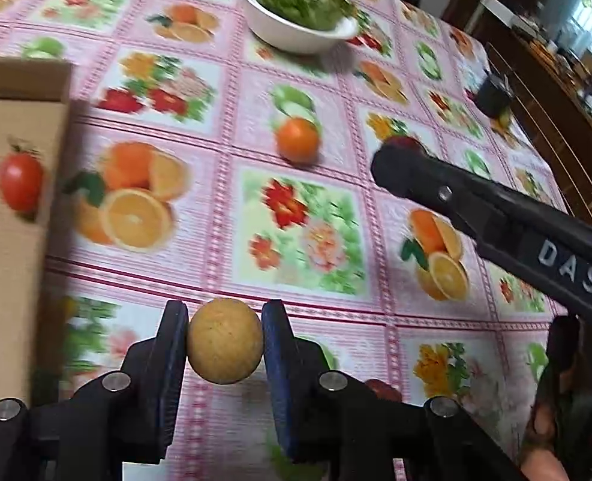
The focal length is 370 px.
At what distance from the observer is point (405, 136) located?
14.75 inches

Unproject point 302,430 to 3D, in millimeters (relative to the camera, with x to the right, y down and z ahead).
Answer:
(3, 40, 71)

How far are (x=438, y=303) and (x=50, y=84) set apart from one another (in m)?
0.340

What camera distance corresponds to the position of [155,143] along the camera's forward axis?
246 millimetres

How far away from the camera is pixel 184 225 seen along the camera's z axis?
0.729 ft

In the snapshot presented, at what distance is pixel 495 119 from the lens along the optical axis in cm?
52.4

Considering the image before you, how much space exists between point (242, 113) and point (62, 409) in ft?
0.902

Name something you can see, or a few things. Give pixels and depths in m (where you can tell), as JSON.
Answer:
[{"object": "tabletop", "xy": [302, 212], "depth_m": 0.266}, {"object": "red tomato", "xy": [19, 180], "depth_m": 0.158}, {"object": "round tan fruit", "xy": [224, 342], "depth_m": 0.106}, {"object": "shallow cardboard tray", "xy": [51, 207]}]

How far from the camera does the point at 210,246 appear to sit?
22.2 cm

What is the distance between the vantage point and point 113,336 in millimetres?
169

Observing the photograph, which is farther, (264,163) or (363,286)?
(264,163)

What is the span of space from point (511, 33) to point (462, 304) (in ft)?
4.175

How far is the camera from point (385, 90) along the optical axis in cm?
41.8

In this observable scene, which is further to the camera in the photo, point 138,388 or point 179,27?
point 179,27

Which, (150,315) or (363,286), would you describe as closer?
(150,315)

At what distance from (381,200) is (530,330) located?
0.663 feet

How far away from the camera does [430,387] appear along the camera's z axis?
9.01 inches

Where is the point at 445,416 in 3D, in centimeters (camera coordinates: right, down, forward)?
(3.5, 3.9, 7.1)
